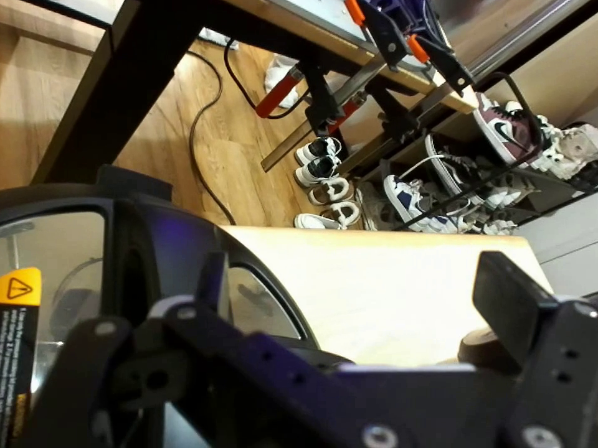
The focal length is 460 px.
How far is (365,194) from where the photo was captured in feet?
6.103

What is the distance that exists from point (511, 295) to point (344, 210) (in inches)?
62.28

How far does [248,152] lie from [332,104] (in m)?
1.082

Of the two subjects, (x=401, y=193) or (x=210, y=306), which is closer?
(x=210, y=306)

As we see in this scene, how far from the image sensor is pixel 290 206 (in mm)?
1628

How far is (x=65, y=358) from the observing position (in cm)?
9.4

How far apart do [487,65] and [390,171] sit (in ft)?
1.596

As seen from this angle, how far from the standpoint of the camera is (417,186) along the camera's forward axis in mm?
1685

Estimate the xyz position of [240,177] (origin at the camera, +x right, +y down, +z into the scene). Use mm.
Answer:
(-197, -158, 1526)

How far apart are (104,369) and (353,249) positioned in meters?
0.341

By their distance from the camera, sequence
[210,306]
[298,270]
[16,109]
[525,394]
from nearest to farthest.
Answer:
[525,394]
[210,306]
[298,270]
[16,109]

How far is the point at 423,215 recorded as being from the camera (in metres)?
1.626

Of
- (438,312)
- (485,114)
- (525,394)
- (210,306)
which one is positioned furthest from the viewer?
(485,114)

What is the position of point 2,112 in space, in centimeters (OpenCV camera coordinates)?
(-69.4, -26.1, 102.8)

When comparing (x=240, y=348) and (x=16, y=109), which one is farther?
(x=16, y=109)

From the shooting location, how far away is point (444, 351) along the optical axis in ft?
1.435

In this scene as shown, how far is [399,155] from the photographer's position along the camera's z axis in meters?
1.741

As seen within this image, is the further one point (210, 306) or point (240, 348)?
point (210, 306)

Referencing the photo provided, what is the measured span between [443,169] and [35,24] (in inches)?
51.33

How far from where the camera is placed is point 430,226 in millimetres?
1696

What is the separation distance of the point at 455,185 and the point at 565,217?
773 millimetres

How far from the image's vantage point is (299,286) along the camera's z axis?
35.1cm

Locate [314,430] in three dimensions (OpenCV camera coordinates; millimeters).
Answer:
(2, 33, 73)
